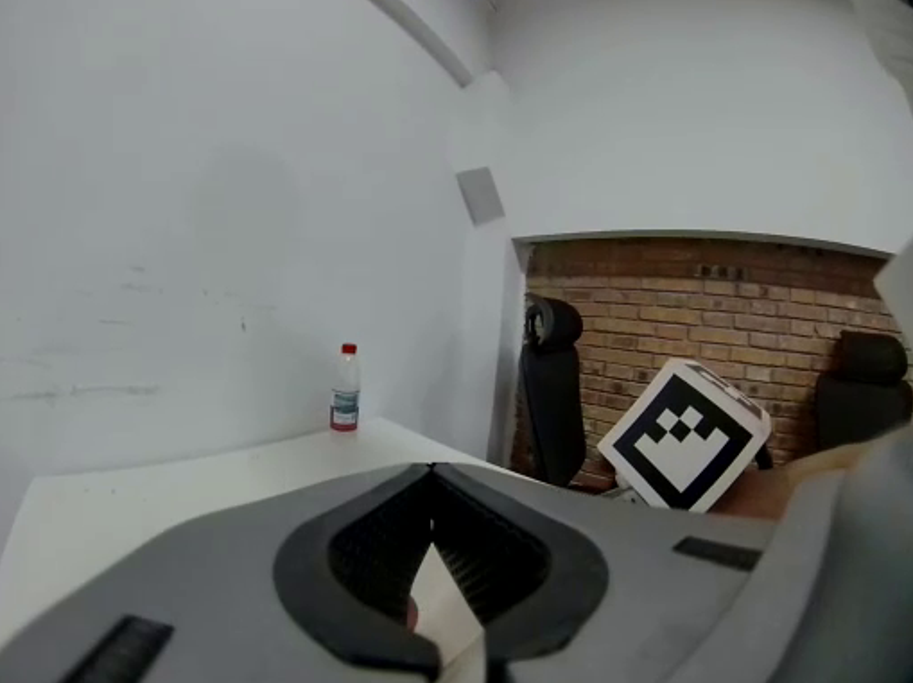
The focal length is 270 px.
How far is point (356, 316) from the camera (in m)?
0.720
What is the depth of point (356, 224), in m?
0.698
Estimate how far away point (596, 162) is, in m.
0.894
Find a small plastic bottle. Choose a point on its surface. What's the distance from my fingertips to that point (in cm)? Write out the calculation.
Where the fingertips would meet: at (449, 446), depth ≈ 11.0 cm
Small plastic bottle: at (347, 393), depth ≈ 57.4 cm
Forward = object depth - fingertip depth = 57.4 - 11.0 = 46.4 cm
Right of the fingertips ≈ -19.3 cm
Down from the fingertips ≈ 10.4 cm
Straight-line distance = sqrt(forward^2 + right^2 + down^2) = sqrt(46.4^2 + (-19.3)^2 + 10.4^2) = 51.3 cm
